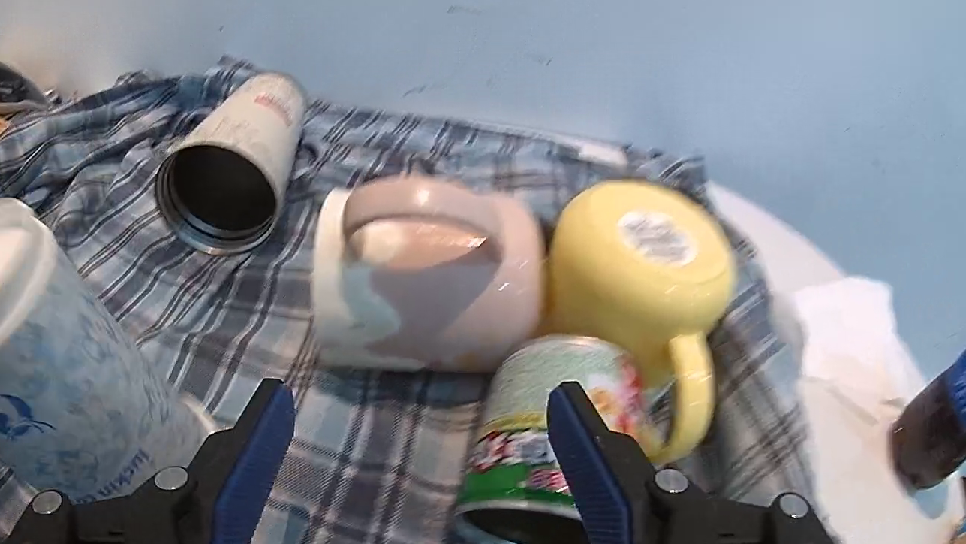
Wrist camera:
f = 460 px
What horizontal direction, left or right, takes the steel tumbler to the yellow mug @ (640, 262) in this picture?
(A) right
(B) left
(A)
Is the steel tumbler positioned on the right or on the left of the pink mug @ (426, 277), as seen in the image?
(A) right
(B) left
(B)
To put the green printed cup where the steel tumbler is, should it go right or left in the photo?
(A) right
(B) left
(B)
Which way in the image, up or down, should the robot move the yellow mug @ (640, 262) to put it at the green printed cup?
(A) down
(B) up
(A)
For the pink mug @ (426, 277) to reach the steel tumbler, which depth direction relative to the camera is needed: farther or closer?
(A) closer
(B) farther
(B)
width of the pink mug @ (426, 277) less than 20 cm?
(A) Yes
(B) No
(A)
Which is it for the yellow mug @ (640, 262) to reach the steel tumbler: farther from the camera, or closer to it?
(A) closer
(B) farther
(B)
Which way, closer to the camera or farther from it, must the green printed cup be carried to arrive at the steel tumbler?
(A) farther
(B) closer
(A)
